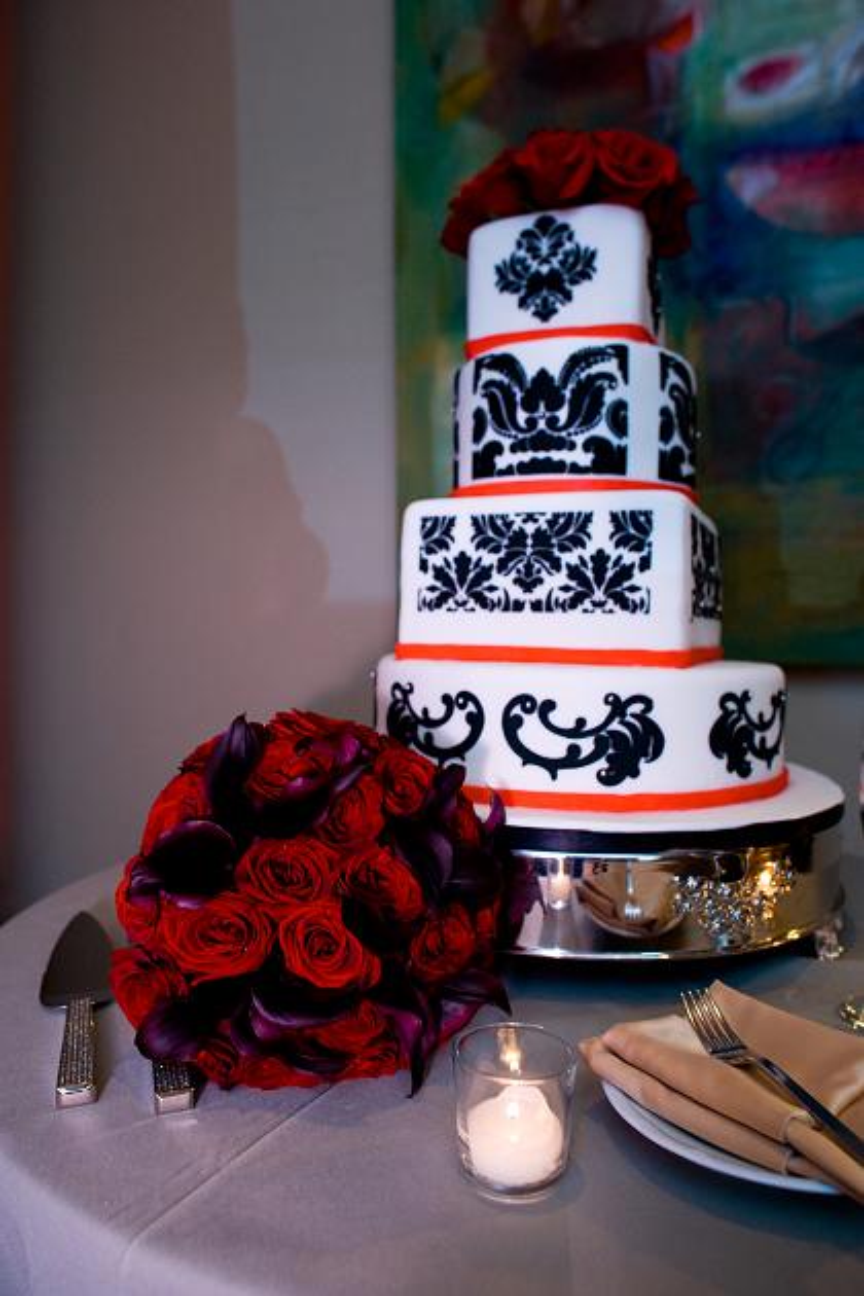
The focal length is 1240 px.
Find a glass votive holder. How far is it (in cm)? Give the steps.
Pixel: (513, 1105)
Edge pixels: (511, 1023), (517, 1196)
Span in the image = √((517 − 511)² + (1196 − 1023)²) = 173 px
True span ≈ 9.0 cm
Distance = focal length × true span ÷ span in the image = 1240 × 9.0 ÷ 173 = 64.5 cm
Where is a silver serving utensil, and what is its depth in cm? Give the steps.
Pixel: (79, 1002)
Edge pixels: (75, 1105), (81, 914)
Span in the image = √((81 − 75)² + (1105 − 914)²) = 191 px
True span ≈ 13.2 cm
Distance = focal length × true span ÷ span in the image = 1240 × 13.2 ÷ 191 = 85.7 cm
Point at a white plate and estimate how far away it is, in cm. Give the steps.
Pixel: (704, 1148)
Edge pixels: (603, 1091), (836, 1194)
Span in the image = √((836 − 603)² + (1194 − 1091)²) = 255 px
True span ≈ 12.9 cm
Distance = focal length × true span ÷ span in the image = 1240 × 12.9 ÷ 255 = 62.7 cm
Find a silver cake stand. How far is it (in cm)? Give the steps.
Pixel: (688, 877)
Edge pixels: (527, 914), (840, 856)
Span in the image = √((840 − 527)² + (914 − 856)²) = 318 px
True span ≈ 22.1 cm
Distance = focal length × true span ÷ span in the image = 1240 × 22.1 ÷ 318 = 86.2 cm
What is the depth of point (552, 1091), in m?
0.652
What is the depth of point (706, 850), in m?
0.862
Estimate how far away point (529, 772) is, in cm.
96.1
